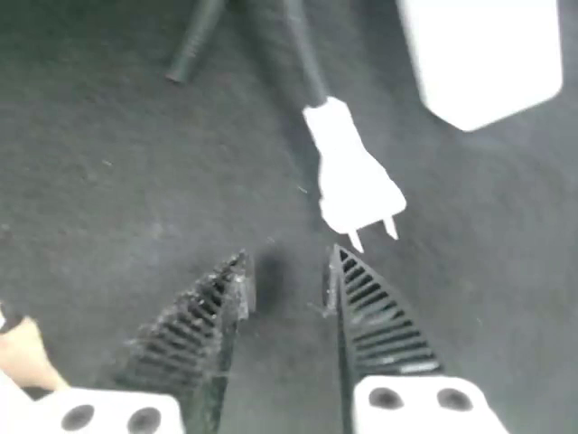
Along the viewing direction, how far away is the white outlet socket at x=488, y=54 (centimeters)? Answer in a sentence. Seen from the camera, the white outlet socket at x=488, y=54 lies at a depth of 11.2cm.
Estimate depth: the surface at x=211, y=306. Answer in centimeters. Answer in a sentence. Measured from the camera, the surface at x=211, y=306 is 10.3cm away.
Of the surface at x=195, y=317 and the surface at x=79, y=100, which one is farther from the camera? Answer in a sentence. Of the surface at x=79, y=100 and the surface at x=195, y=317, the more remote from the camera is the surface at x=79, y=100.
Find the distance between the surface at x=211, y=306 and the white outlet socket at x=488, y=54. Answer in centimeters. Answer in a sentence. The segment joining the surface at x=211, y=306 and the white outlet socket at x=488, y=54 has a length of 10.0cm.
